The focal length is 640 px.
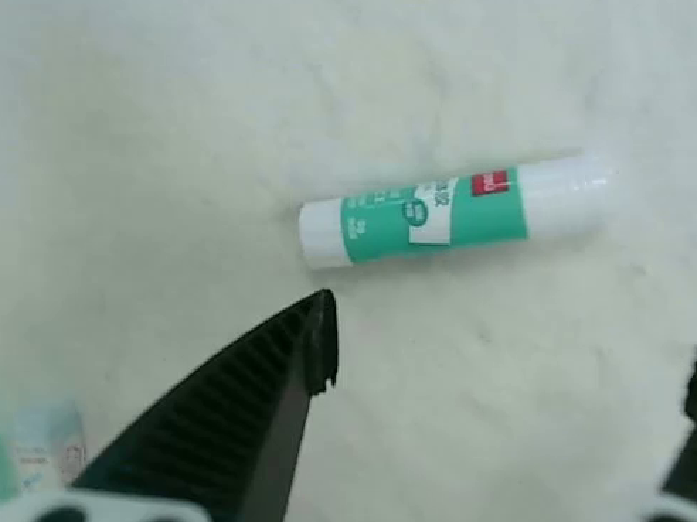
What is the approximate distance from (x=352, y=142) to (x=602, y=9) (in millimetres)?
79

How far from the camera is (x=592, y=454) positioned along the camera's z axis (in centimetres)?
19.0

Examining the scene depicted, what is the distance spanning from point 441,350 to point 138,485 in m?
0.122

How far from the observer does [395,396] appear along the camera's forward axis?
204mm

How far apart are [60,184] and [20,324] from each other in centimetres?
5.8

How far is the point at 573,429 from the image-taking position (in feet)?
0.622

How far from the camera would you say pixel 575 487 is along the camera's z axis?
0.193 meters

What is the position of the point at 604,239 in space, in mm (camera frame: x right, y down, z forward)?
(72, -6, 177)

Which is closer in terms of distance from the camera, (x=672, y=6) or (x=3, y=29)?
(x=672, y=6)

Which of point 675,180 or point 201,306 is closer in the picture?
point 675,180

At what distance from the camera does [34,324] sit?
244 millimetres

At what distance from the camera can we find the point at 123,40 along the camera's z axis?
210mm

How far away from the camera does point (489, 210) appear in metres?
0.184

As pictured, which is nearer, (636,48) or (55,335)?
(636,48)

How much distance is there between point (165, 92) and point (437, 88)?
0.294 feet

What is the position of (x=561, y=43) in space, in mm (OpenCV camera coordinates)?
(58, -60, 171)

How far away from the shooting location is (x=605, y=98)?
170 millimetres

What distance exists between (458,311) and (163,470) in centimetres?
11.8

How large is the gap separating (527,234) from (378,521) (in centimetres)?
10.7

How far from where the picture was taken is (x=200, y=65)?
0.204 metres

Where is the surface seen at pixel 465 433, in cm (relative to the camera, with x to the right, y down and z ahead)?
(3.6, 5.4, 20.0)
